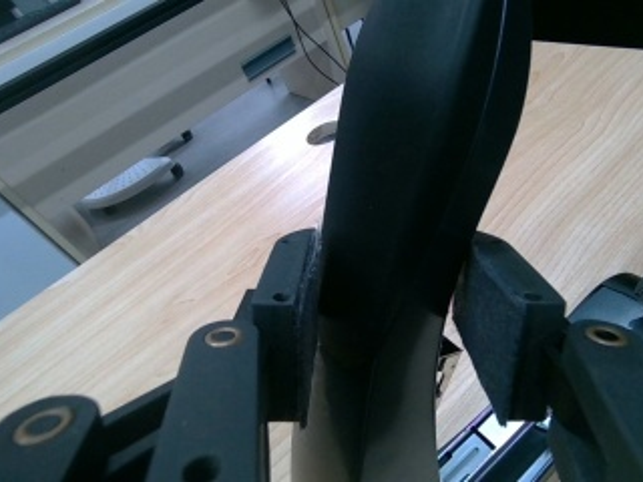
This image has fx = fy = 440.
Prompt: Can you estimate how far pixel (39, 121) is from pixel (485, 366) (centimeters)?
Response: I'd say 145.2 cm.

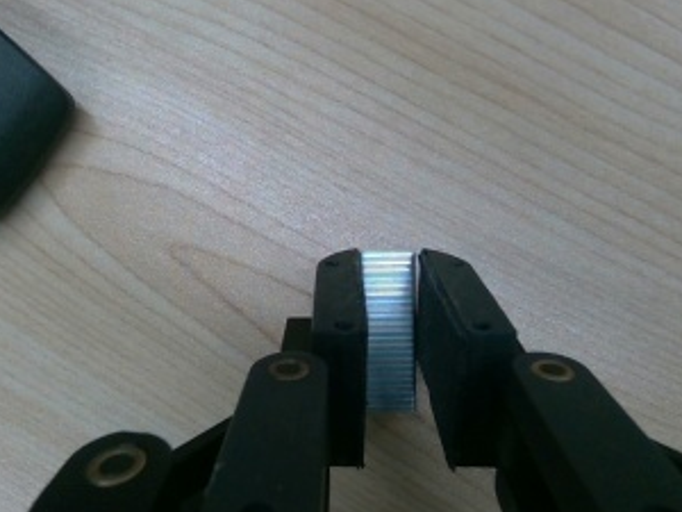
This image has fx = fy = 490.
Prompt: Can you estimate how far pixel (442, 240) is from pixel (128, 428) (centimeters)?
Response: I'd say 8.4 cm.

